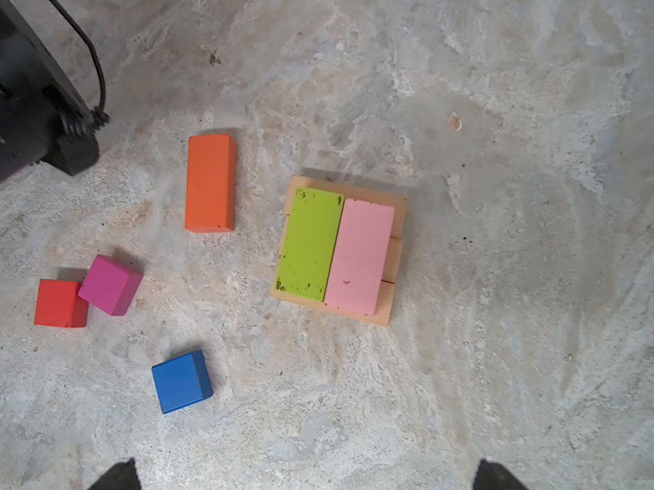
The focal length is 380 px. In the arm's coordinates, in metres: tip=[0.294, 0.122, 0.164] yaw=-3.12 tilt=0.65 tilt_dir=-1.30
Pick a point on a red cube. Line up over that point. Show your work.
Red cube: pixel (62, 309)
Spot straight below the gripper: (344, 394)
Offset right in the picture: about -0.192 m
Offset up in the picture: about 0.052 m
Picture right, in the arm's axes = (cos(yaw), sin(yaw)) = (cos(-3.12), sin(-3.12)) = (-1.000, -0.022)
Picture up, in the arm's axes = (-sin(yaw), cos(yaw)) = (0.022, -1.000)
Move = offset right * picture right + offset up * picture up = -0.192 * (-1.000, -0.022) + 0.052 * (0.022, -1.000) = (0.193, -0.048) m
Goal = tip + move = (0.294, 0.122) + (0.193, -0.048) = (0.487, 0.074) m
Length of the move = sqrt(0.193^2 + (-0.048)^2) = 0.199 m
Lined up already (within 0.02 m)? 0.199 >= 0.02, so no
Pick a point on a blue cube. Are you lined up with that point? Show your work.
Blue cube: pixel (184, 386)
Spot straight below the gripper: (344, 394)
Offset right in the picture: about -0.101 m
Offset up in the picture: about 0.005 m
Picture right, in the arm's axes = (cos(yaw), sin(yaw)) = (cos(-3.12), sin(-3.12)) = (-1.000, -0.022)
Picture up, in the arm's axes = (-sin(yaw), cos(yaw)) = (0.022, -1.000)
Move = offset right * picture right + offset up * picture up = -0.101 * (-1.000, -0.022) + 0.005 * (0.022, -1.000) = (0.101, -0.003) m
Goal = tip + move = (0.294, 0.122) + (0.101, -0.003) = (0.395, 0.119) m
Length of the move = sqrt(0.101^2 + (-0.003)^2) = 0.101 m
Lined up (within 0.02 m)? 0.101 >= 0.02, so no
